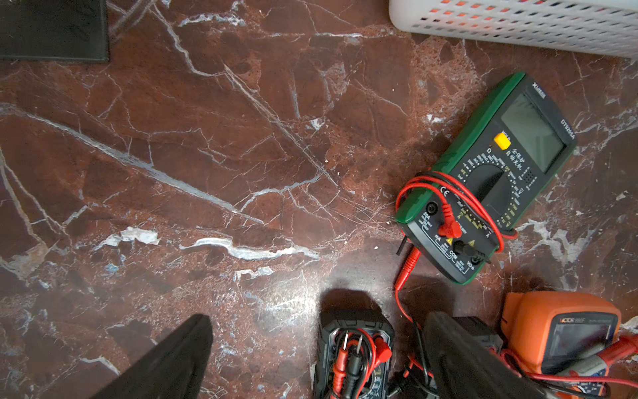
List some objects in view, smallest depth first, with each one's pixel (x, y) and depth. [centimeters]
black digital multimeter: [332, 323], 18.9 cm
orange digital multimeter: [547, 332], 18.9 cm
green digital multimeter: [517, 139], 19.0 cm

